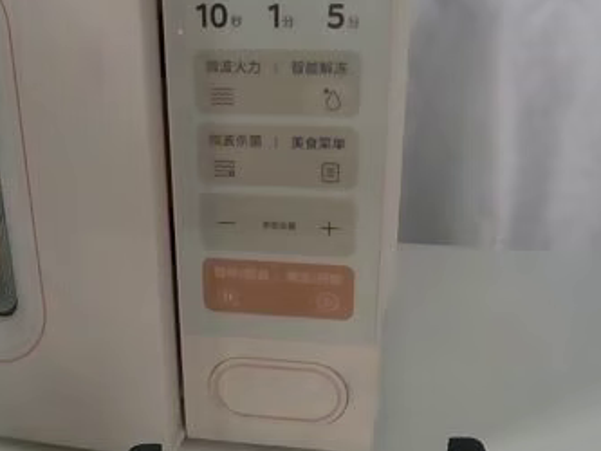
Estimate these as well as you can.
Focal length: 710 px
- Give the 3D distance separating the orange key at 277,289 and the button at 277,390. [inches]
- 1.8 inches
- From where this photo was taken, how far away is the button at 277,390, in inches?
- 11.5 inches
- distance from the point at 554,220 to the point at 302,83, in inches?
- 17.1 inches
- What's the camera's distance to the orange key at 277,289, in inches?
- 10.8 inches
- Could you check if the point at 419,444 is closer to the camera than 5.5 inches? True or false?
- false
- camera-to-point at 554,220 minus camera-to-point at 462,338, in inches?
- 7.9 inches
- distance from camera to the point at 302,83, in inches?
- 9.7 inches
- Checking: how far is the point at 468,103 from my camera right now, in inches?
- 23.6 inches
